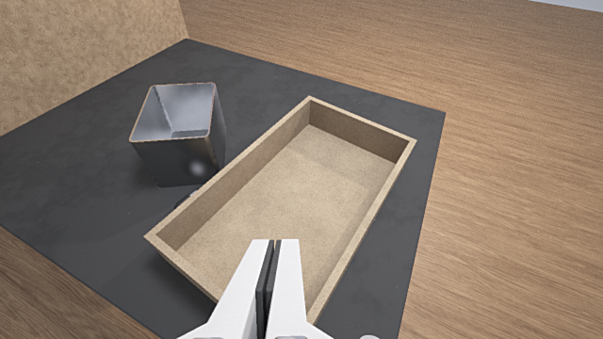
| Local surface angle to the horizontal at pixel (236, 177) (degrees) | 90 |
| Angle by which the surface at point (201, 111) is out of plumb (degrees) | 0 |
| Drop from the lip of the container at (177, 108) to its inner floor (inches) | 3.9 |
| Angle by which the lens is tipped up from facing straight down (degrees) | 40 |
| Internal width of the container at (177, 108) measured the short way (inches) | 3.9 |
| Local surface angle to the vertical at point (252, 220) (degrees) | 90 |
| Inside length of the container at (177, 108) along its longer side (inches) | 5.2 |
